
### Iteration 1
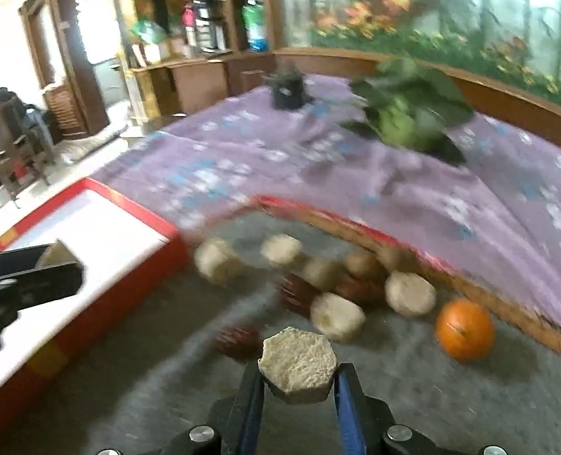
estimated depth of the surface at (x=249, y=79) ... 1460mm.
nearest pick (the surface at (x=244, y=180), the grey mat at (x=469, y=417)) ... The grey mat at (x=469, y=417).

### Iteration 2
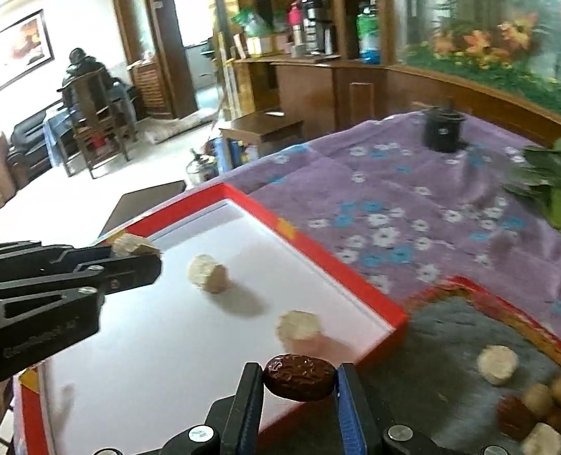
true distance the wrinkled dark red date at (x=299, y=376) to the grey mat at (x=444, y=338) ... 137mm.
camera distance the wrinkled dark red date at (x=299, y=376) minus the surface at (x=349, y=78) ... -1251mm.
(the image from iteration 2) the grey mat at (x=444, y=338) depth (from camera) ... 189mm.
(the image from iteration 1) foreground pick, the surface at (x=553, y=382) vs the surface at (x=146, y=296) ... The surface at (x=553, y=382).
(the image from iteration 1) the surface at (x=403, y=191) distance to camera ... 293mm.
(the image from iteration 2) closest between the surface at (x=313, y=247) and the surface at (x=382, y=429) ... The surface at (x=382, y=429).
